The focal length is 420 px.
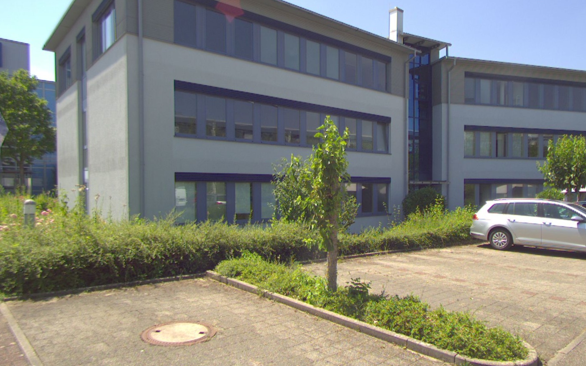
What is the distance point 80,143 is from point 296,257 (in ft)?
50.8

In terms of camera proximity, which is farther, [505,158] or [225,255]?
[505,158]

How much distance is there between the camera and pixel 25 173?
138ft

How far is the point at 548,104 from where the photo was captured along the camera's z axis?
88.1 ft

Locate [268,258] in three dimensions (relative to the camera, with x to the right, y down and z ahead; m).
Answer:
(-0.46, 1.41, 8.04)

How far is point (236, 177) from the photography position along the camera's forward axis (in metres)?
16.6

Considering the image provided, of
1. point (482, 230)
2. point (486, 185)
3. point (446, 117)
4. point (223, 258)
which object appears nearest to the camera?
point (223, 258)

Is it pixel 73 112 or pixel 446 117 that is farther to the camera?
pixel 446 117

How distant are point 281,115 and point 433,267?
37.3 ft

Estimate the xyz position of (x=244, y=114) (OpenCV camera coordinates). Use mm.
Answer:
(-1945, -2683, 17174)

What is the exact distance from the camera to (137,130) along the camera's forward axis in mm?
14328

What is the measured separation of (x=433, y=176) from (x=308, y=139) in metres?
10.3

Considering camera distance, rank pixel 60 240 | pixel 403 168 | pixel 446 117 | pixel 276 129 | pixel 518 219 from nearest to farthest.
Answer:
pixel 60 240, pixel 518 219, pixel 276 129, pixel 403 168, pixel 446 117

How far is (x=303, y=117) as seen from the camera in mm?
18998

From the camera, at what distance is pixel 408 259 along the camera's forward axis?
9240 mm

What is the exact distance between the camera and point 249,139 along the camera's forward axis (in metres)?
17.2

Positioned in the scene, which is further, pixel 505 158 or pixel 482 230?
pixel 505 158

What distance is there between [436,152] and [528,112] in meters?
6.79

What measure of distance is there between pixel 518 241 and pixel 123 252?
10157 millimetres

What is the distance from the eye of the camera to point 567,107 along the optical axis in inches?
1062

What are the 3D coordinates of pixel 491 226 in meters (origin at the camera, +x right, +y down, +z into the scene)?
(5.78, 1.23, 11.79)

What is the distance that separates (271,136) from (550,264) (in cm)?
1183

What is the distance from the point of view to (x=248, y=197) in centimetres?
1730
